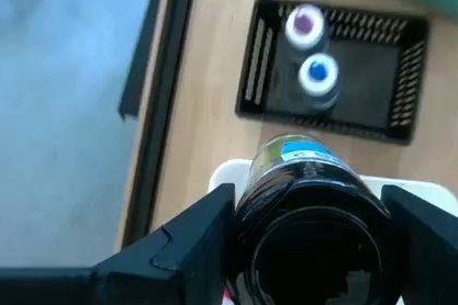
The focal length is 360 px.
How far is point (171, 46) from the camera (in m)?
0.37
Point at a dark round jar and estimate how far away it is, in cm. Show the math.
Location: (303, 211)
Edge pixels: (235, 233), (394, 233)
Size in the image = 394 - 235 = 159 px
Real size ≈ 3.8 cm
Depth = focal length × real size / size in the image = 360 × 3.8 / 159 = 8.6 cm
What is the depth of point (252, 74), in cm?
33.1
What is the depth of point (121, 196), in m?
1.25
